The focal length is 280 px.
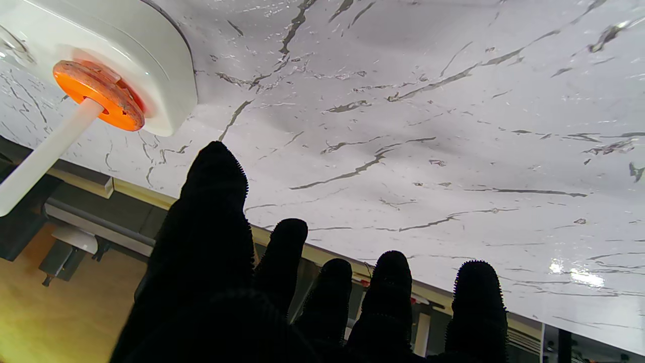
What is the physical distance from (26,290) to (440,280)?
1001 mm

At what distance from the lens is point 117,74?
0.149m

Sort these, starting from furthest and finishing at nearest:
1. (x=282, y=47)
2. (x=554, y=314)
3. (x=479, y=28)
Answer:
(x=554, y=314) → (x=282, y=47) → (x=479, y=28)

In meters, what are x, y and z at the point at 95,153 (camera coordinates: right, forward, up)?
(-0.368, 0.464, 0.062)

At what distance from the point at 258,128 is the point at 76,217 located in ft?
2.854

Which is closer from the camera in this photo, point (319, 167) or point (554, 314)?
point (319, 167)

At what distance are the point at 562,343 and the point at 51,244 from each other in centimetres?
129.9

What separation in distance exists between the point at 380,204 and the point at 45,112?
0.467 m

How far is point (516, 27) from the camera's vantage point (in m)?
0.092

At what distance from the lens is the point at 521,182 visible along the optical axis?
0.152 metres

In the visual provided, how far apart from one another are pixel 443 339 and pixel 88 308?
0.857 meters

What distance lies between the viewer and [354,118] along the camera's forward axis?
159mm

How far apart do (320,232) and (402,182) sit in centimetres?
18.6

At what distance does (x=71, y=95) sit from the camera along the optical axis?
16.3 cm

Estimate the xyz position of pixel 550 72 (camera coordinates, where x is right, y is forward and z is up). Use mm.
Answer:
(88, 100, 43)

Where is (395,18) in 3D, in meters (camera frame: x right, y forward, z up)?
(0.032, 0.105, 0.066)

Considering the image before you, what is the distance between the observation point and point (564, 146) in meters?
0.124

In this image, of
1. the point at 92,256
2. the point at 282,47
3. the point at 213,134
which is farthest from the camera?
the point at 92,256

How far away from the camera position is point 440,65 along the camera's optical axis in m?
0.114

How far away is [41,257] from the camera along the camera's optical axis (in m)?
0.747

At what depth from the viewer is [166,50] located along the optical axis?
0.148 metres

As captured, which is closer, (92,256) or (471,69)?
(471,69)

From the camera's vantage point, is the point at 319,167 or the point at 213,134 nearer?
the point at 319,167
